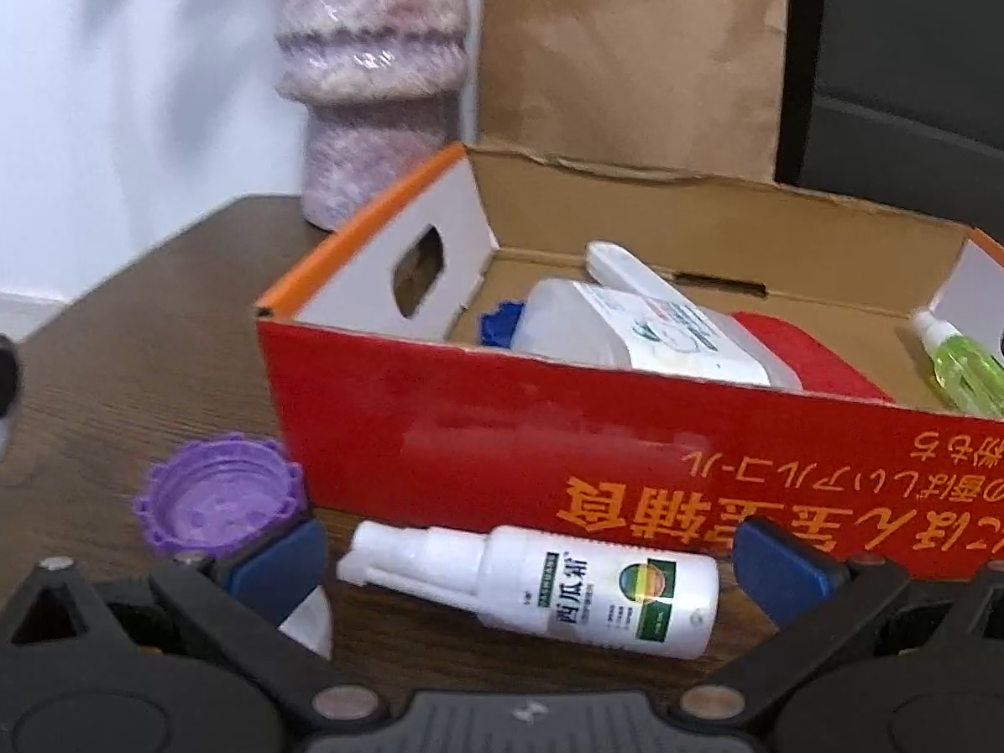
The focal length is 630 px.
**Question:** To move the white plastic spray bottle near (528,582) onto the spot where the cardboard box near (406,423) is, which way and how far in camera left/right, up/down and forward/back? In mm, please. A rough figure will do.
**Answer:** Left by 33 mm, up by 38 mm and forward by 19 mm.

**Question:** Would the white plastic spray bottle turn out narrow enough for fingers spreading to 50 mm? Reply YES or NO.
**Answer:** YES.

